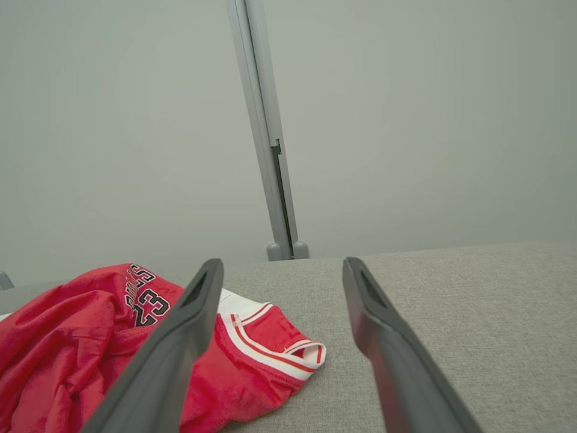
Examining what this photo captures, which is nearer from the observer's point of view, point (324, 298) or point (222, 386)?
point (222, 386)

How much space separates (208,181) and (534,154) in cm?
71.3

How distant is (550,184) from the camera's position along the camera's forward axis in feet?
2.083

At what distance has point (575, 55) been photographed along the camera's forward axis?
1.769 ft

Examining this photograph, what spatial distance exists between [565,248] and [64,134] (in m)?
0.994

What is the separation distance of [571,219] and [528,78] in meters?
0.334

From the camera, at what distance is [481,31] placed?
54.5 centimetres

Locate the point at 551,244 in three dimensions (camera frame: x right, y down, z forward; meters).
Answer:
(0.354, 0.038, 0.401)

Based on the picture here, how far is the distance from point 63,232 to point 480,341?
98.0 cm

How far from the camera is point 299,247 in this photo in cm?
75.9

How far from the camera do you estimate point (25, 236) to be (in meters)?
0.821

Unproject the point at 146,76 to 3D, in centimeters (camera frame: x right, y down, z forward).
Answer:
(-31.2, -30.9, 62.9)

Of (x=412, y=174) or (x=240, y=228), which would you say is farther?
(x=240, y=228)

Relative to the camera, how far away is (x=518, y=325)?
10.36 inches

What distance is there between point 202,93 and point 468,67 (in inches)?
21.18

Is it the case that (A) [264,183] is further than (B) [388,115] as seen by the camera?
Yes

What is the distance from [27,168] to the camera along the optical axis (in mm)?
734

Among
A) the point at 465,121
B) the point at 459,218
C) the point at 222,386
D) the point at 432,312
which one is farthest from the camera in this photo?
the point at 459,218

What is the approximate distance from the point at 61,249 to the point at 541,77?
1.236 meters

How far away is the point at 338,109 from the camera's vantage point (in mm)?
625

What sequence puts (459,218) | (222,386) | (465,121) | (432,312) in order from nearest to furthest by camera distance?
(222,386) → (432,312) → (465,121) → (459,218)

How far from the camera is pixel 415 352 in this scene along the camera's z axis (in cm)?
7.3

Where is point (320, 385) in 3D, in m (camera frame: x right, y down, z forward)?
(0.024, 0.131, 0.229)
